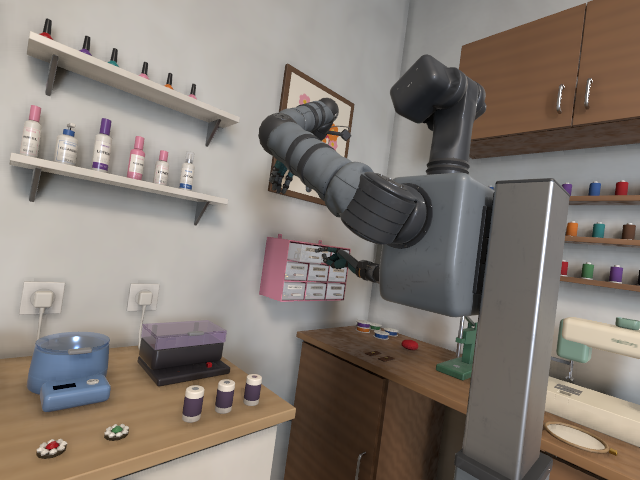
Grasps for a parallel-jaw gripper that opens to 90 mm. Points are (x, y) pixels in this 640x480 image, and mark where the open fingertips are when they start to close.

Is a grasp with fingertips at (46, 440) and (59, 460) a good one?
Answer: Yes

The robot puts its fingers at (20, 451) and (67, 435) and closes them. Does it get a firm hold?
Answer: No

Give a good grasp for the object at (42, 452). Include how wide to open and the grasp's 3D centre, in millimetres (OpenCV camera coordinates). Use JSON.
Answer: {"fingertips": [[27, 455], [74, 446]], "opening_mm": 58, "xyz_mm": [-421, 331, 522]}

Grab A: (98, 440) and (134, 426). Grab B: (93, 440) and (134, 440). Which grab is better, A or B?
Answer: A

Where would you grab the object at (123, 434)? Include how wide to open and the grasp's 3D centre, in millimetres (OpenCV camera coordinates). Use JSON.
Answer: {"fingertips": [[109, 447], [123, 421]], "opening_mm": 78, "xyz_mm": [-357, 341, 584]}

